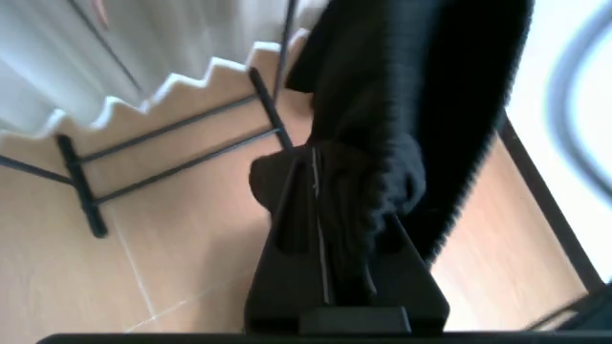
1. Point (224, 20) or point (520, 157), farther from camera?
point (520, 157)
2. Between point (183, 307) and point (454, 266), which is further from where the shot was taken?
point (454, 266)
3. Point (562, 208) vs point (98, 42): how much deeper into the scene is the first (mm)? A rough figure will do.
558
